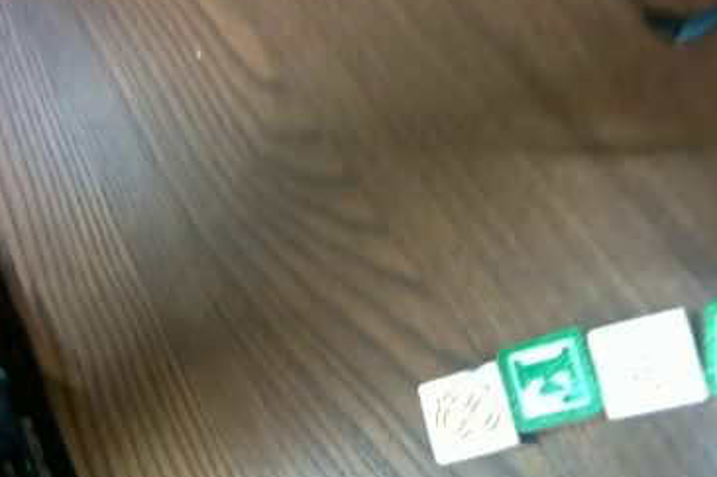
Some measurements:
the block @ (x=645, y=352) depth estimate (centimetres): 20.3
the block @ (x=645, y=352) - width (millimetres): 30
